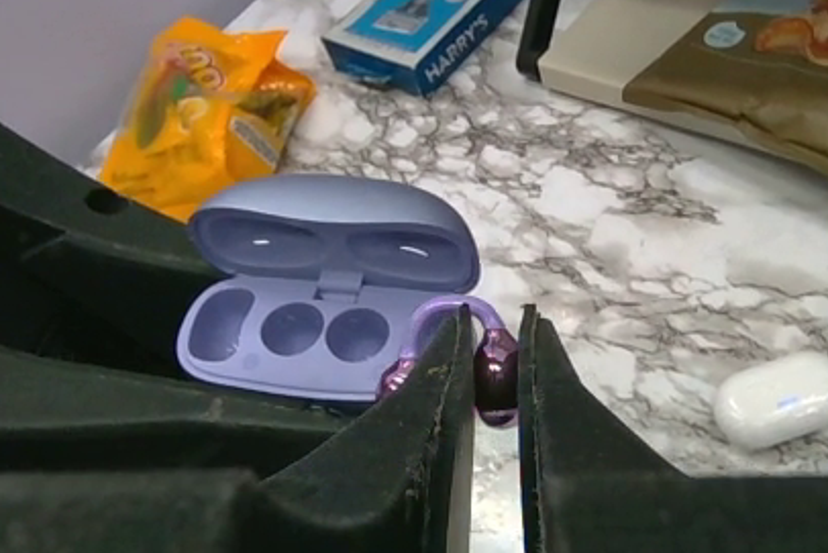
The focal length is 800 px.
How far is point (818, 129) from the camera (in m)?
0.443
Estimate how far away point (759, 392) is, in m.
0.393
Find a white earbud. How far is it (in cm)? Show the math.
Position in the image: (775, 403)
Edge pixels: (769, 363), (793, 437)
Size in the image = sqrt((793 - 769)^2 + (437 - 363)^2) = 78 px
Real size ≈ 3.7 cm
Distance = focal length * real size / size in the image = 800 * 3.7 / 78 = 37.9 cm
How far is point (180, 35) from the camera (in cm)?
67.0
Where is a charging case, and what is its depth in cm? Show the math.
Position in the image: (331, 260)
Edge pixels: (319, 400), (341, 177)
Size in the image = sqrt((341 - 319)^2 + (400 - 177)^2) = 224 px
Real size ≈ 4.6 cm
Distance = focal length * real size / size in the image = 800 * 4.6 / 224 = 16.4 cm
